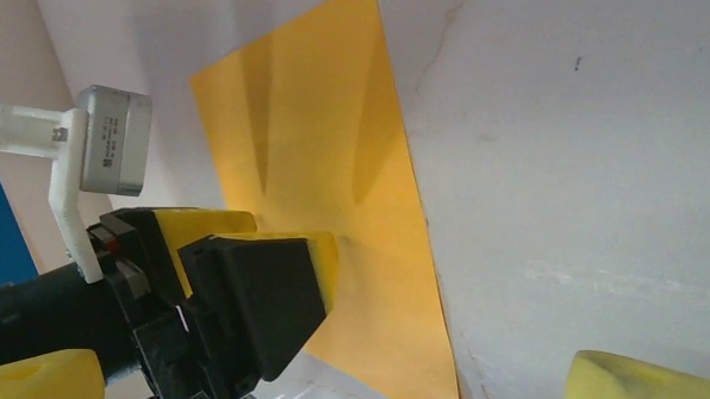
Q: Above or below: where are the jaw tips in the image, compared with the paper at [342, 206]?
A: Below
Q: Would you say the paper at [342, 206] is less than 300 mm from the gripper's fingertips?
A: Yep
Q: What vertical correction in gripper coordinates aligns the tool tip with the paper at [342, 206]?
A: Down 30 mm
